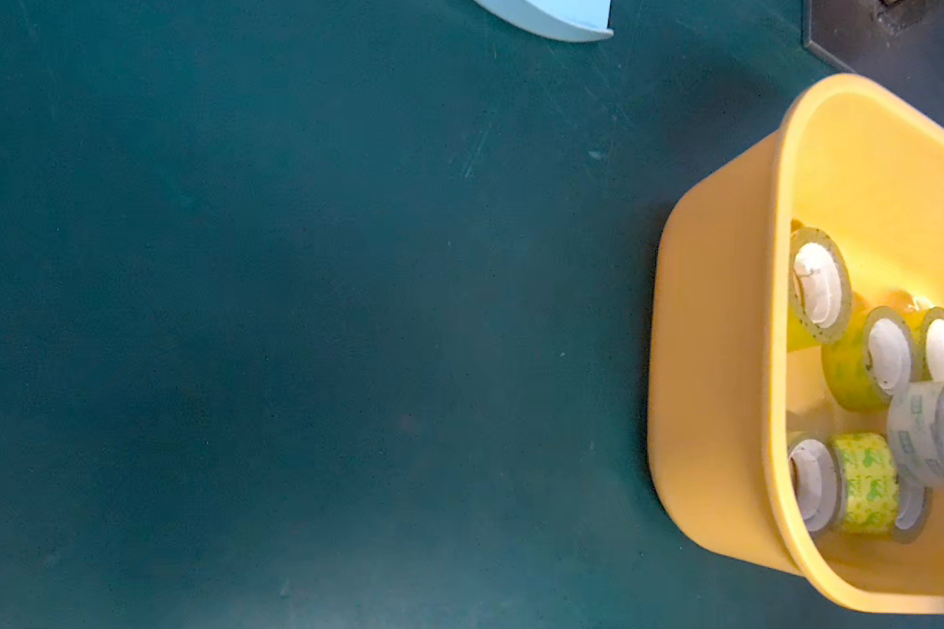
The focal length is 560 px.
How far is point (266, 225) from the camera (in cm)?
15.8
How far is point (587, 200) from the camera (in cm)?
20.9
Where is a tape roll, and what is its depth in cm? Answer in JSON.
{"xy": [934, 419], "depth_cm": 23.4}
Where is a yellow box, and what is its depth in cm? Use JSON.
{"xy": [939, 227], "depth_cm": 25.2}
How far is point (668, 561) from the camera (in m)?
0.214
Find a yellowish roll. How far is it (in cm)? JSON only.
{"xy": [861, 450], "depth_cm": 21.9}
